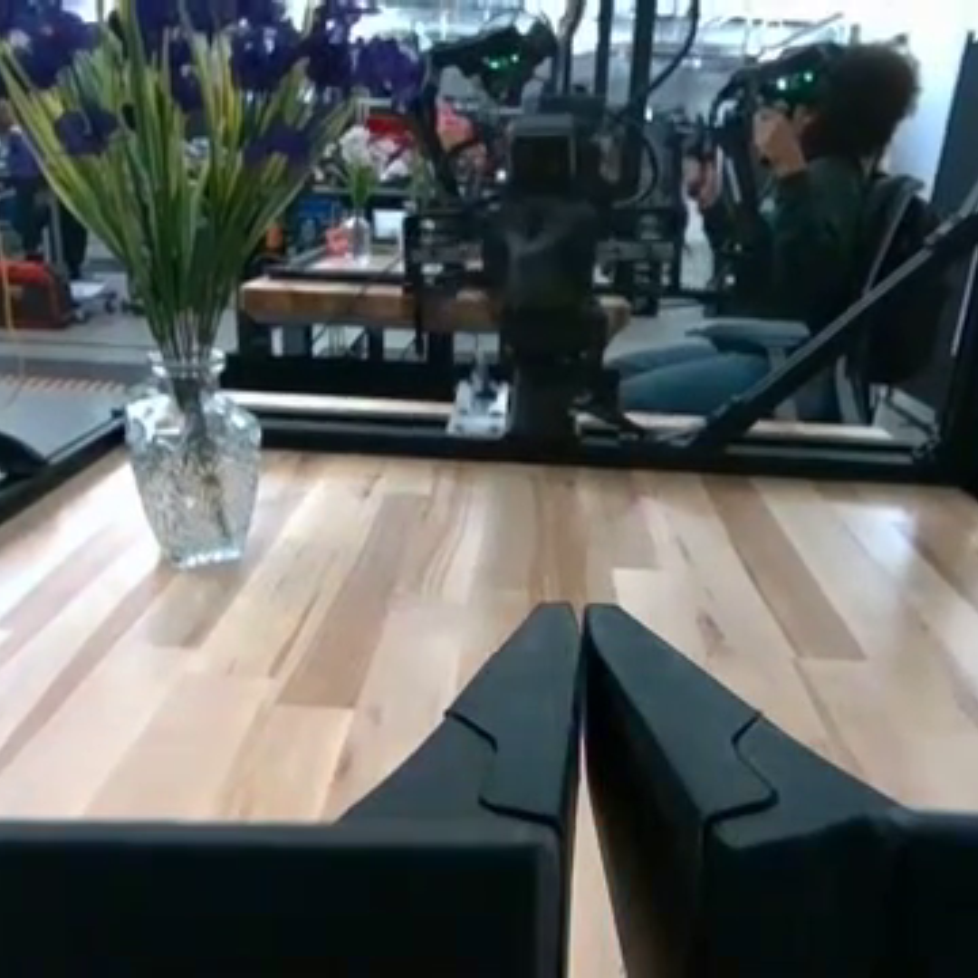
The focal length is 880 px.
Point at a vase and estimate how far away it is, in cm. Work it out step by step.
Position in the image: (188, 425)
Edges: (189, 363), (198, 567)
Apparent size = √((198 − 189)² + (567 − 363)²) = 204 px
Actual size ≈ 13.0 cm
Distance = focal length × actual size / apparent size = 880 × 13.0 / 204 = 56.1 cm
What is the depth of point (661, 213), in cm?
57.7
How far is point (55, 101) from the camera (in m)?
0.415
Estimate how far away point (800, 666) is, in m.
0.468
